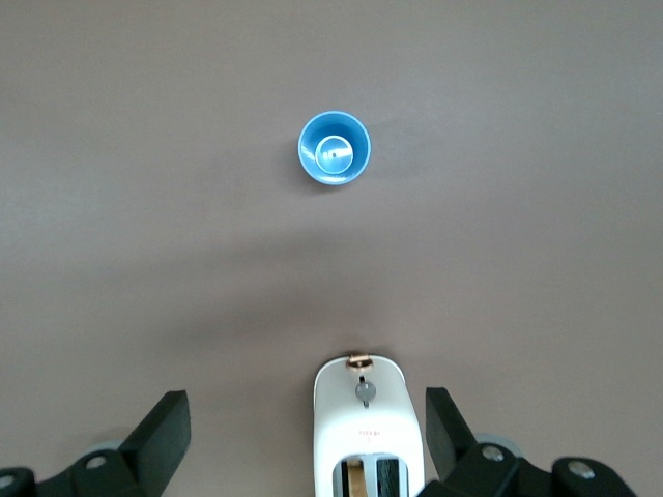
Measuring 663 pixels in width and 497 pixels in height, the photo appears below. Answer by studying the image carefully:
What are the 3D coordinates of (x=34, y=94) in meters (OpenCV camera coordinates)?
(-0.415, -0.215, 0.550)

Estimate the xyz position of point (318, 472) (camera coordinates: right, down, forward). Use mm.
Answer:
(-18, 256, 457)

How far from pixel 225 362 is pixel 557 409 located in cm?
51.7

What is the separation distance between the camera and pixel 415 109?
55.6 centimetres

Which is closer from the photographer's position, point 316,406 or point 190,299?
point 316,406

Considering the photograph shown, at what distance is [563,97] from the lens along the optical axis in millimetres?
545

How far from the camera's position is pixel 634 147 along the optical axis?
555 millimetres

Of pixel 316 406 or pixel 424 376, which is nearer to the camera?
pixel 316 406

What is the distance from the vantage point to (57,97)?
0.550m

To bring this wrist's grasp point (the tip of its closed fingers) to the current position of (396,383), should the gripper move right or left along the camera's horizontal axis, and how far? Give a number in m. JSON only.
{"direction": "right", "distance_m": 0.093}

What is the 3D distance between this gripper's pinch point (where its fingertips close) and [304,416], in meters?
0.502

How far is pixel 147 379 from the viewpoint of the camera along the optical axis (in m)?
0.614

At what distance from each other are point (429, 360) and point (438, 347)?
0.082 feet

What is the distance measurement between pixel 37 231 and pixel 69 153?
0.127 meters

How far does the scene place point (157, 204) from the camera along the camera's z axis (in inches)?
22.54

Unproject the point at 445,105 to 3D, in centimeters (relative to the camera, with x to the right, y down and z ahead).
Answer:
(15.5, -20.2, 55.5)

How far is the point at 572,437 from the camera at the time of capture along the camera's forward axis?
0.620 m

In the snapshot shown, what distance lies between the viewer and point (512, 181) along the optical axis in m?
0.566

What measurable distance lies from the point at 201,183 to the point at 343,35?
0.283 metres

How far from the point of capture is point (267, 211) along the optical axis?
574 mm

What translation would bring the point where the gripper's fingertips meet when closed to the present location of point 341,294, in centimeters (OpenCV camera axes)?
(2.1, 0.6, 42.7)

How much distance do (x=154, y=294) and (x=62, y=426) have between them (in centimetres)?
27.3

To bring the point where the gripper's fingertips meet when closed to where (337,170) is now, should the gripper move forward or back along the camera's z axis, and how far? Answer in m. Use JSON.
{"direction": "forward", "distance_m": 0.353}

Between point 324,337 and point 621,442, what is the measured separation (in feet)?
1.614
